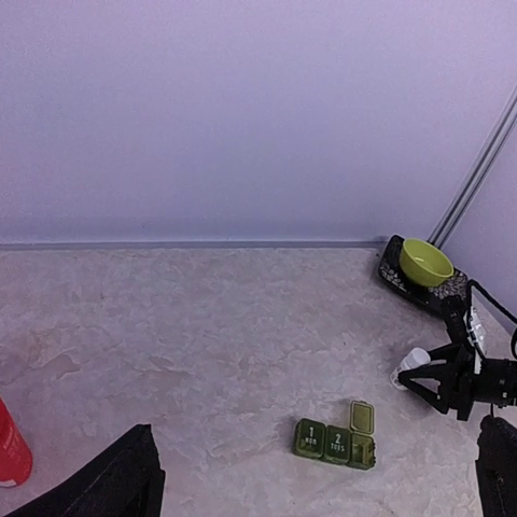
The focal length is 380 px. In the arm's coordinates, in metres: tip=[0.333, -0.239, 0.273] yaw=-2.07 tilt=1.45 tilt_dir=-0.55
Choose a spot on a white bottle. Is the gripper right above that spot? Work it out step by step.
White bottle: pixel (418, 358)
Spot straight below the gripper: below the image
Gap right in the image: about 0.226 m
Gap up in the image: about 0.270 m
Image right, in the arm's axes = (cos(yaw), sin(yaw)) = (cos(-2.07), sin(-2.07)) = (-0.479, -0.878)
Image up, in the arm's axes = (-sin(yaw), cos(yaw)) = (0.878, -0.479)
Move = gap right * image right + gap up * image up = 0.226 * (-0.479, -0.878) + 0.270 * (0.878, -0.479) = (0.129, -0.328) m
Goal = tip + move = (0.333, -0.239) + (0.129, -0.328) = (0.462, -0.567) m
Length of the move = sqrt(0.129^2 + (-0.328)^2) = 0.352 m
Lined up (within 0.02 m)? 0.352 >= 0.02, so no
